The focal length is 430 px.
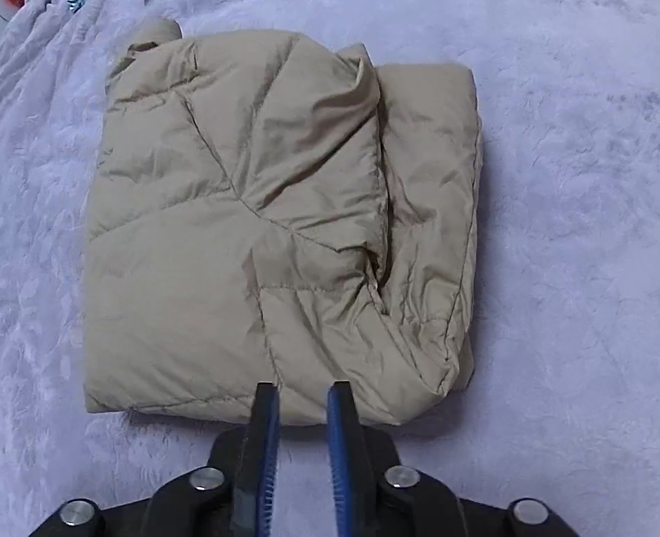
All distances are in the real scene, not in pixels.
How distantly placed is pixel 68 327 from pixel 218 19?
0.436 metres

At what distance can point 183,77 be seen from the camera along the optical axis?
12.13 inches

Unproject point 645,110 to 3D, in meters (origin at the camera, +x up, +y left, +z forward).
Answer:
(0.148, -0.291, 0.293)

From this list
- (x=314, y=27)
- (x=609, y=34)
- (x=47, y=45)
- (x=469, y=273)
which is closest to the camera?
(x=469, y=273)

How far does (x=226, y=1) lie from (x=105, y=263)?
1.431 feet

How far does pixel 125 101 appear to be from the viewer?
327mm

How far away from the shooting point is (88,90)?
550 millimetres

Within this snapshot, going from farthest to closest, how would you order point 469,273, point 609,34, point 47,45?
point 47,45
point 609,34
point 469,273

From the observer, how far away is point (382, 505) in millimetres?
72

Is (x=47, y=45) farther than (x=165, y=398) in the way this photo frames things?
Yes

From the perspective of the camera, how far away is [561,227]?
293mm

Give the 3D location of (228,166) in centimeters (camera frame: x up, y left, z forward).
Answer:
(6.7, 6.5, 26.8)

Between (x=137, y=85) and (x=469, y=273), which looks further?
(x=137, y=85)

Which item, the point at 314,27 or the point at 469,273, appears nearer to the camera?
the point at 469,273

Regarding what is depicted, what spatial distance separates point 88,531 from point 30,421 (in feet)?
1.441

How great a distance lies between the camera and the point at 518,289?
28.4 cm

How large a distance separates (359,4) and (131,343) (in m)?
0.434

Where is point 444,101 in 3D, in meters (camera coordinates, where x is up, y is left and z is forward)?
(0.117, -0.081, 0.277)

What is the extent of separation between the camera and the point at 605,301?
265 mm

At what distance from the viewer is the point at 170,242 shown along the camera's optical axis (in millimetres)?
263

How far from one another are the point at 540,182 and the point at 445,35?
19.1cm

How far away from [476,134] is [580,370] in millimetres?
173

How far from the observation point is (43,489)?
0.328 metres
